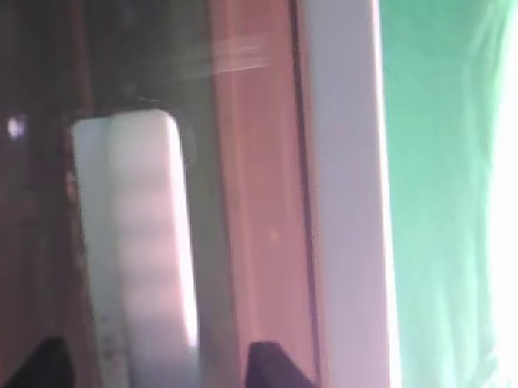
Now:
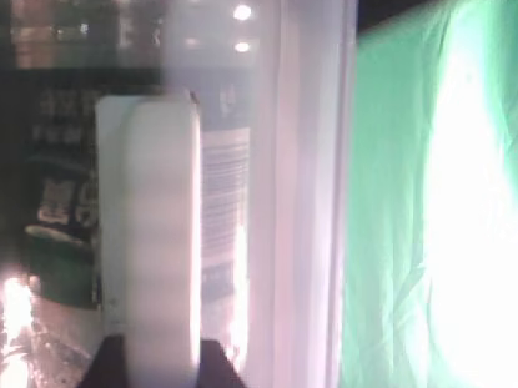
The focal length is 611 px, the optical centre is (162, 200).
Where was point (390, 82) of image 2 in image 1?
[429, 112]
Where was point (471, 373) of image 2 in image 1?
out of view
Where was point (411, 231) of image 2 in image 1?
[475, 310]
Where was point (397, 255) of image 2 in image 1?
[458, 343]
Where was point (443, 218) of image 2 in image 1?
[517, 290]
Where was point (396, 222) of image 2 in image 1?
[453, 299]
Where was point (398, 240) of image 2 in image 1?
[458, 323]
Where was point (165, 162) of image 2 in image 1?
moved
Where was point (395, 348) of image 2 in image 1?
out of view
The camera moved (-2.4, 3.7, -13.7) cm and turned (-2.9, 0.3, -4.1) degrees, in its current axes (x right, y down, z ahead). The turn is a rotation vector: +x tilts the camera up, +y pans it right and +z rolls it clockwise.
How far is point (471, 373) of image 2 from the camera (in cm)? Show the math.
Match in image 1: out of view, so can't triangulate
Estimated depth ≈ 55.8 cm
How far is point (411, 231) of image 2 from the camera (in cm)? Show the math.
Match in image 1: (475, 310)
Lens distortion: small
With the camera's turn undone = (475, 310) rotated by (2.9, -0.3, 4.1) degrees = (461, 300)
Parallax in y = 300 - 231 = 69 px
Pixels from centre = 300 - 200 = 100 px
Depth = (focal length · move down - pixels from centre · move ahead) / parallax = (611 · 3.7 - 100 · (-13.7)) / 69 = (2260.7 - (-1370)) / 69 = 3630.7 / 69 = 52.6 cm
